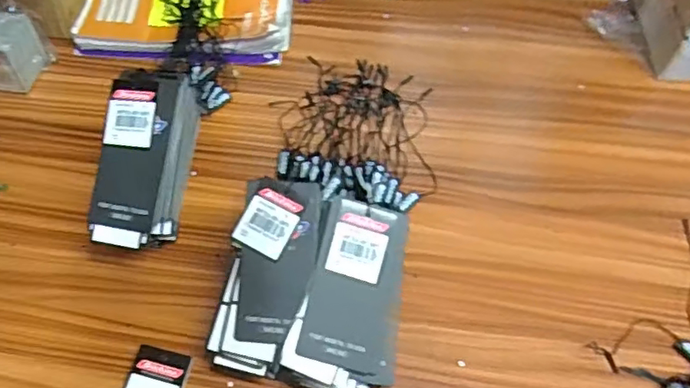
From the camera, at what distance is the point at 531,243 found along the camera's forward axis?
0.477m

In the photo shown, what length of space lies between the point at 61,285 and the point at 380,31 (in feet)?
1.252

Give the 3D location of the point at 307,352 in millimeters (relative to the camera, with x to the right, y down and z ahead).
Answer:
(-25, 101, 377)

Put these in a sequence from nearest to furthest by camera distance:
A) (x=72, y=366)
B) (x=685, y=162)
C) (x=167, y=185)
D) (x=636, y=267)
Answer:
(x=72, y=366) < (x=167, y=185) < (x=636, y=267) < (x=685, y=162)

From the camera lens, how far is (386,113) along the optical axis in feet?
1.770

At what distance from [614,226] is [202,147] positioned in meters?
0.323

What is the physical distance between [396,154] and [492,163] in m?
0.077

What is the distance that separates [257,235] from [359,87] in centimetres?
21.2

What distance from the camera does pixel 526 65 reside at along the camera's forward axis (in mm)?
589

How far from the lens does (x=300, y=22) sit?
23.69 inches

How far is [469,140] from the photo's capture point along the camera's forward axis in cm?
53.2

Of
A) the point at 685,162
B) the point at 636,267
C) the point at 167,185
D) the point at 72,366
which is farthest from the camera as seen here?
the point at 685,162

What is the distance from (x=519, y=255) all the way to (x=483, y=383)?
106 mm

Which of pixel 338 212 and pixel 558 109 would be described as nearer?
pixel 338 212

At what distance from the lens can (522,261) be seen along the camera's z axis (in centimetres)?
46.8

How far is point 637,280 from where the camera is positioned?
0.468 metres

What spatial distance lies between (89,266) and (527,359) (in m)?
0.317

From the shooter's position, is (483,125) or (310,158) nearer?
(310,158)

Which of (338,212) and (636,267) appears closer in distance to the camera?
(338,212)

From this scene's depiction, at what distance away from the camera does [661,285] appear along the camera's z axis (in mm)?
467

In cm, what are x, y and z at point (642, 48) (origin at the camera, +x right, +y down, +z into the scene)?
(25.4, -12.6, 60.0)

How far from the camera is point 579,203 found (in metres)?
0.502

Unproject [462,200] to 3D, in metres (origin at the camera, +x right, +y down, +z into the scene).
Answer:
(0.088, 0.007, 0.495)
